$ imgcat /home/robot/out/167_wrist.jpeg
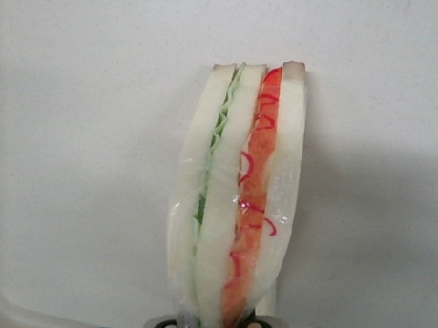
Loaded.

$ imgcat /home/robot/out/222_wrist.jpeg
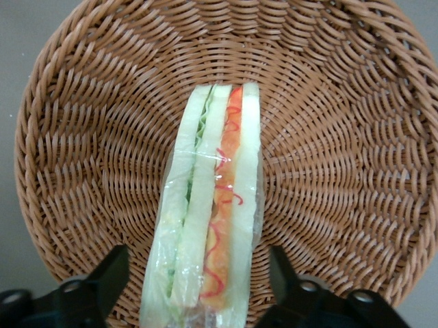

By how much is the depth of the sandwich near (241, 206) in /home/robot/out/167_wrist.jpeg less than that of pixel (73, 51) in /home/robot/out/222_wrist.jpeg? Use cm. 3.7
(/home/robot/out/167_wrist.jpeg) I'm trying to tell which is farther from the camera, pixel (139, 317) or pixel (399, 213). pixel (139, 317)
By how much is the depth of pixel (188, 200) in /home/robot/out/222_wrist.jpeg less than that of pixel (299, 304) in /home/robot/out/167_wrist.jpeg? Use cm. 8.2
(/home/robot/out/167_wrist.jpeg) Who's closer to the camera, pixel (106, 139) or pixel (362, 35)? pixel (362, 35)
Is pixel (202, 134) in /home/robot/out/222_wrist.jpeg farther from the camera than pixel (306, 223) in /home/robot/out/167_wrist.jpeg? no
